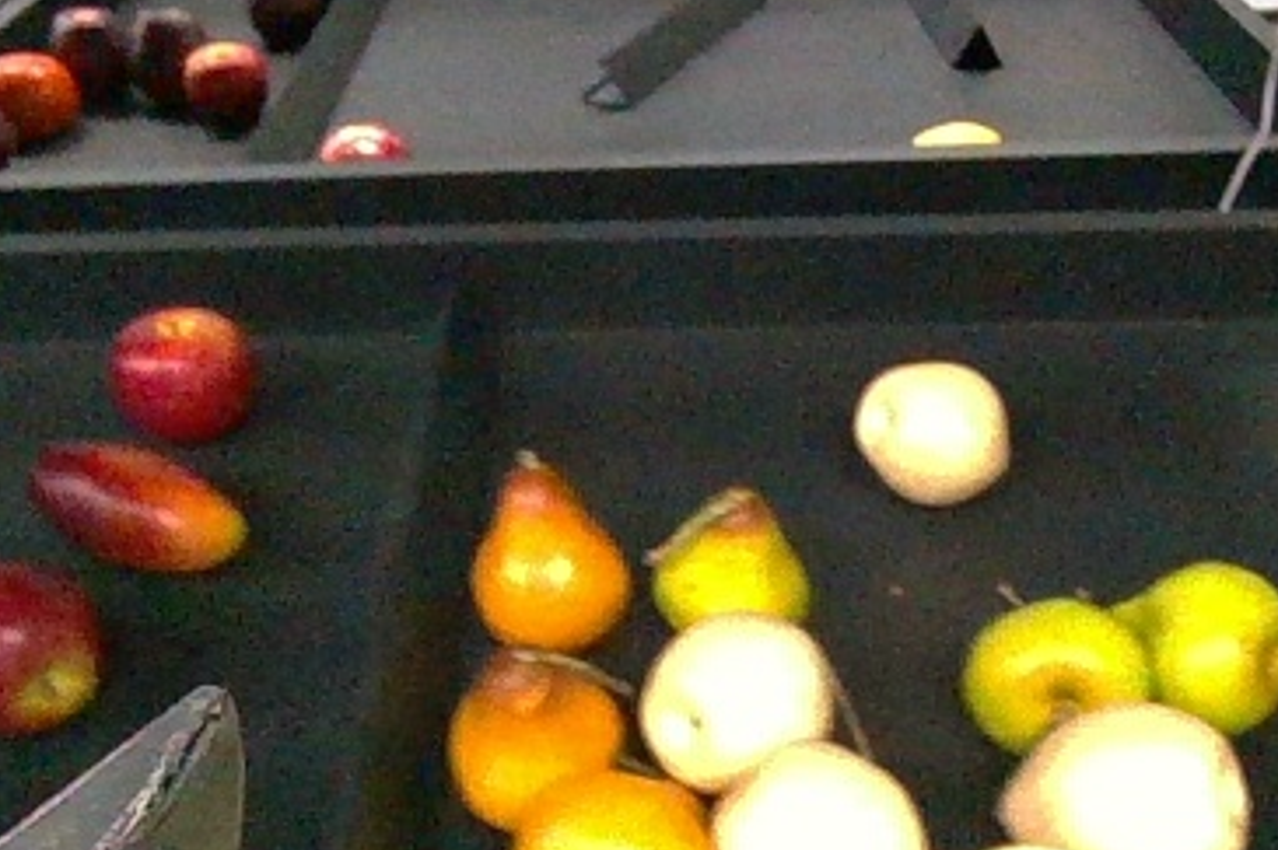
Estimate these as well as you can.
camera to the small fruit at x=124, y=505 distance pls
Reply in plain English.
In this image, the depth of the small fruit at x=124, y=505 is roughly 72.9 cm.

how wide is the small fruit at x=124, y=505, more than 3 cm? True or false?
True

